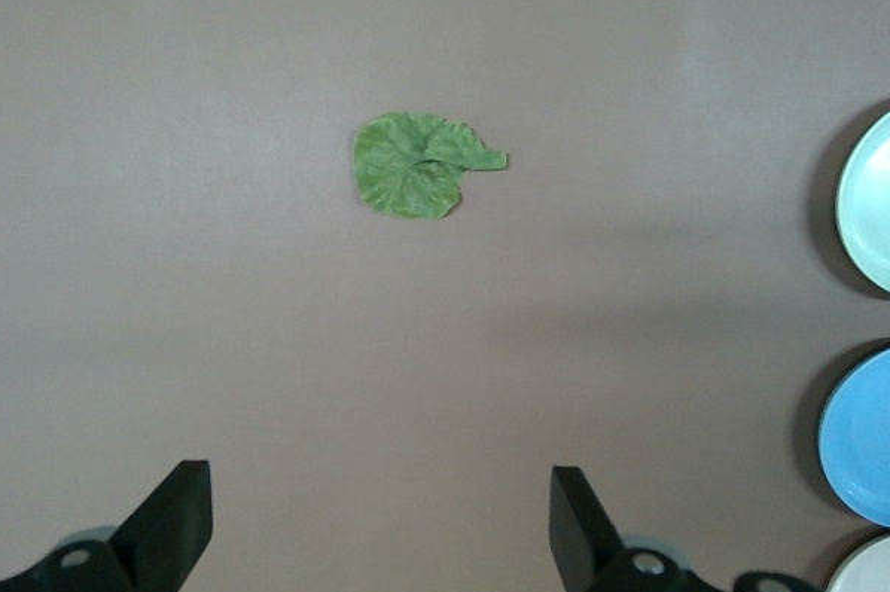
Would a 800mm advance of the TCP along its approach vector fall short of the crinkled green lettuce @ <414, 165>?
no
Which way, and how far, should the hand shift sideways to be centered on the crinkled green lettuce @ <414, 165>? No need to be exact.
About 5mm to the right.
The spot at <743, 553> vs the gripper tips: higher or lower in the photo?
In the photo, the spot at <743, 553> appears lower than the gripper tips.
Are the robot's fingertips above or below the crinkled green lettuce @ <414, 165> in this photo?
The robot's fingertips appear below the crinkled green lettuce @ <414, 165> in the photo.
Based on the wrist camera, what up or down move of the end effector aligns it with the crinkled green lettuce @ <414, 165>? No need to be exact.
Roughly 134mm up.
